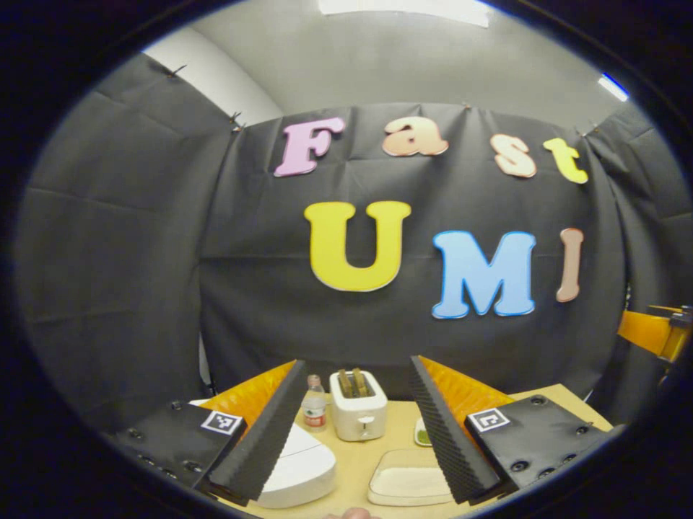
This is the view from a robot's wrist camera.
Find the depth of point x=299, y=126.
27 inches
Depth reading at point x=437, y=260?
21 inches
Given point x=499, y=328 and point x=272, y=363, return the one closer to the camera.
point x=499, y=328
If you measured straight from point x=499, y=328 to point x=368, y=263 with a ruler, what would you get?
16 inches
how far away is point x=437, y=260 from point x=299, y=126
27 inches
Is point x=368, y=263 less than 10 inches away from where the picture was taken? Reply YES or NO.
NO
